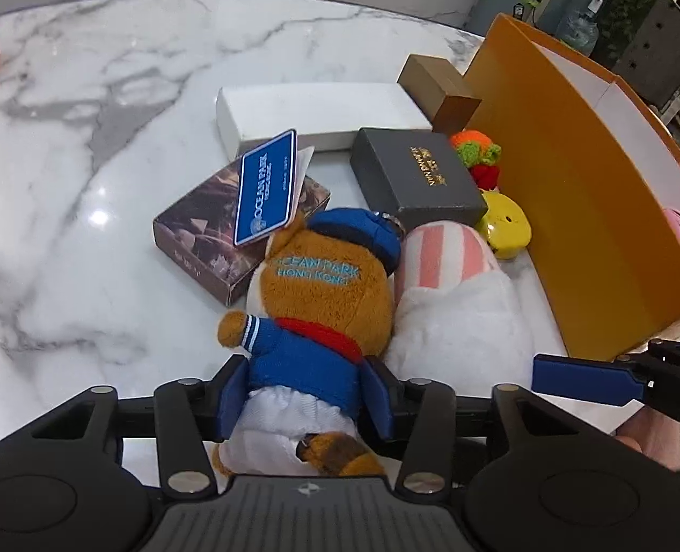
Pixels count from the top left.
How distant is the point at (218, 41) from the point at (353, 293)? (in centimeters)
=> Approx. 30.6 cm
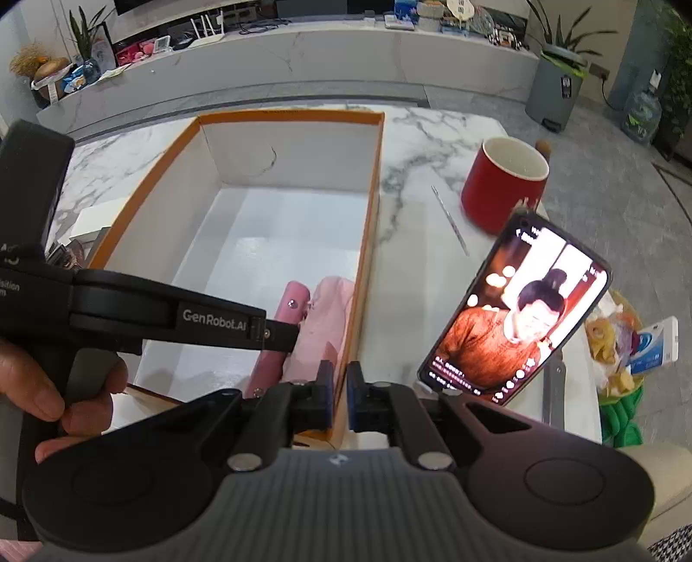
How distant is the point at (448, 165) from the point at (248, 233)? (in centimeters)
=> Approx. 28.6 cm
